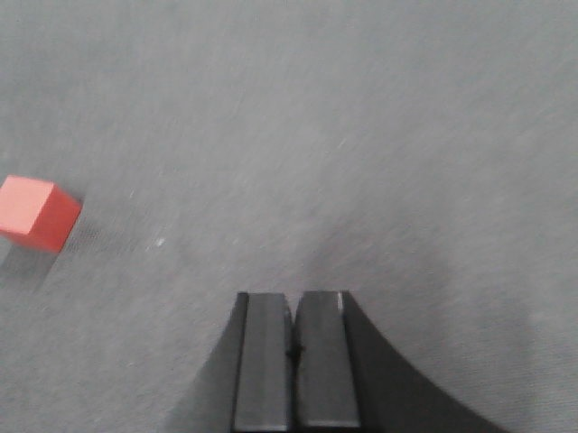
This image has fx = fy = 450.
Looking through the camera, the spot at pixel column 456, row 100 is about 33 centimetres away.
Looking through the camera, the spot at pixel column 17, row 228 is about 27 centimetres away.
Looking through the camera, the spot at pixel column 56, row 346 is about 27 centimetres away.
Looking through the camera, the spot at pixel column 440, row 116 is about 33 centimetres away.
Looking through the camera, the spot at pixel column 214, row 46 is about 38 centimetres away.
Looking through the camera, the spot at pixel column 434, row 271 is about 28 centimetres away.
